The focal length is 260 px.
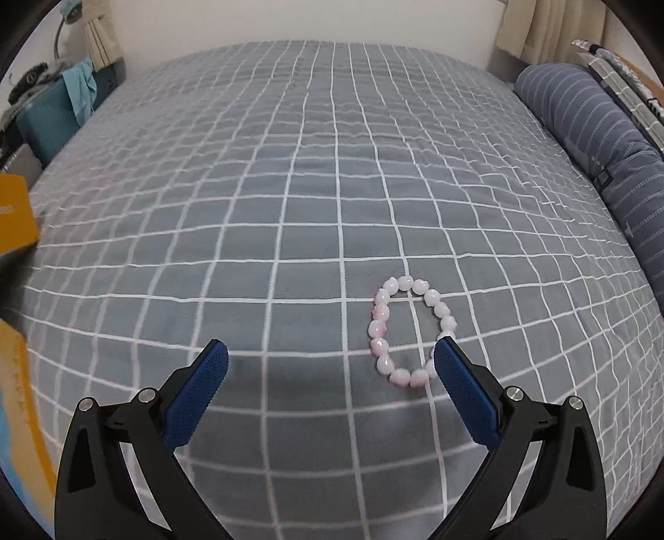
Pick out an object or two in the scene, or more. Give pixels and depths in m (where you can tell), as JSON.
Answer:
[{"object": "grey checked bedspread", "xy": [290, 187], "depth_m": 0.240}, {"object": "striped blue bolster pillow", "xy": [593, 137]}, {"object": "pale pink bead bracelet", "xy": [410, 330]}]

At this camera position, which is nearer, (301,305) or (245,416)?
(245,416)

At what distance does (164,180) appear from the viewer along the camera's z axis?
0.249m

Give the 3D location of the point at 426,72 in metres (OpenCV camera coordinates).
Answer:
(0.270, -0.565, 0.515)

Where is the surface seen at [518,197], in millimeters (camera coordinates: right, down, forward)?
(260, -104, 272)

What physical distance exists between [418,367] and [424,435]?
0.143 ft

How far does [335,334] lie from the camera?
0.520 feet

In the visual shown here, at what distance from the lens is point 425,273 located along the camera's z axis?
7.48 inches

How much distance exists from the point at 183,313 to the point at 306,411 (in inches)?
4.19

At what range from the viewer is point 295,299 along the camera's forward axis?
0.171 metres

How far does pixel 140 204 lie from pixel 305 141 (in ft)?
0.722

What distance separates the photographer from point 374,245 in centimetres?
20.3

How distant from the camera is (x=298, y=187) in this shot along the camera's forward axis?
0.241 meters

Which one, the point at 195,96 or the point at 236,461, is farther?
the point at 195,96

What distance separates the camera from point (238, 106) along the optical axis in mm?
375

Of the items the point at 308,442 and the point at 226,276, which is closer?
the point at 308,442

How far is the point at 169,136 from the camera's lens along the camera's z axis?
1.054 ft

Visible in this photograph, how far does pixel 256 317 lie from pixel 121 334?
0.113m
